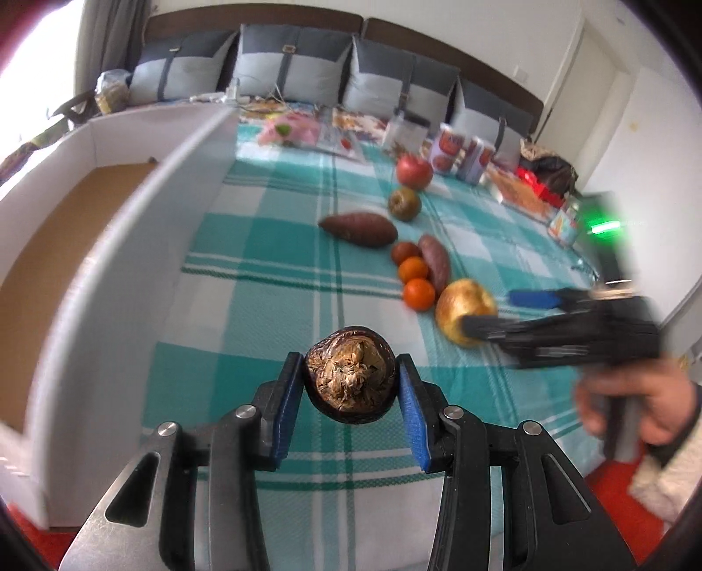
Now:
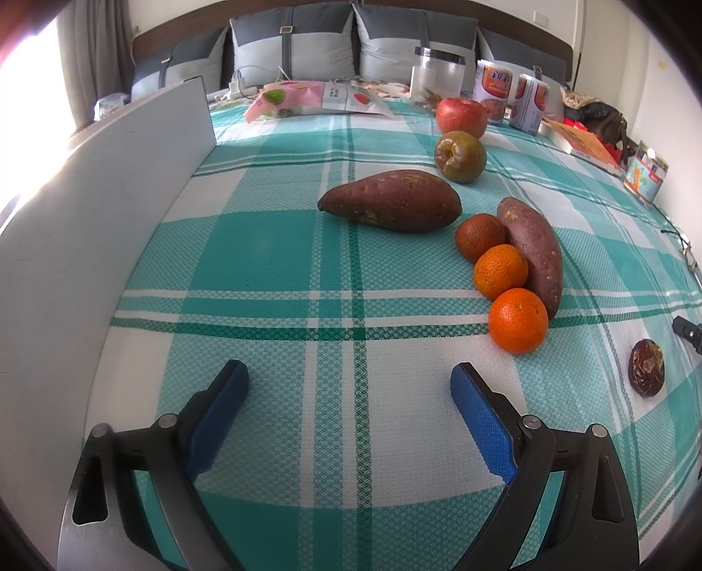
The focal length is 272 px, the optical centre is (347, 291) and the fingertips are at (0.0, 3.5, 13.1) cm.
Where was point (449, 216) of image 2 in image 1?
[389, 240]
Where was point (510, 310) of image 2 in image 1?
[413, 287]
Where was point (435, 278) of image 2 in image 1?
[378, 270]
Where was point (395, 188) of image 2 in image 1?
[362, 222]
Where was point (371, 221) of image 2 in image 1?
[347, 238]
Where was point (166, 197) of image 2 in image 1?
[210, 195]
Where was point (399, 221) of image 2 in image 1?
[362, 240]
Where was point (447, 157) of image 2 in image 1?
[395, 204]
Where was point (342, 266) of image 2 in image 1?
[330, 258]
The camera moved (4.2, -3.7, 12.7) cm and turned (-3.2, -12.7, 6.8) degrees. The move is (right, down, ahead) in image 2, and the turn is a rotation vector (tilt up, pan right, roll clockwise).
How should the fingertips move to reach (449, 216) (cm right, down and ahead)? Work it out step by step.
Same point in image 1: (389, 240)
Lens distortion: small
With the camera's turn undone = (389, 240) rotated by (3.2, 12.7, -6.8) degrees = (447, 212)
Disparity in y = 212 - 216 = -4 px, too small to triangulate
Estimated depth ≈ 15.3 cm
Right of the camera ≈ 6.2 cm
Down from the camera ≈ -4.6 cm
Offset = (right, down, depth) - fingertips = (6.2, -4.6, 15.3) - (0.0, 3.5, 13.1) = (6.2, -8.1, 2.2) cm
Between the fingers? no
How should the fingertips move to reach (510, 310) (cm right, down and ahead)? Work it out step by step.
Same point in image 1: (413, 287)
Lens distortion: large, but it has little effect on this depth
With the camera's turn undone = (413, 287) rotated by (3.2, 12.7, -6.8) degrees = (480, 258)
Disparity in y = 258 - 310 = -52 px
Pixels from centre = 258 - 291 = -33 px
Depth = (focal length · move down - pixels from centre · move ahead) / disparity = (272 · (-3.7) - (-33) · 12.7) / (-52) = (-1006.4 - (-419.1)) / (-52) = -587.3 / (-52) = 11.3 cm
Right of the camera ≈ 7.7 cm
Down from the camera ≈ 0.9 cm
Offset = (right, down, depth) - fingertips = (7.7, 0.9, 11.3) - (0.0, 3.5, 13.1) = (7.7, -2.6, -1.8) cm
Between the fingers? no
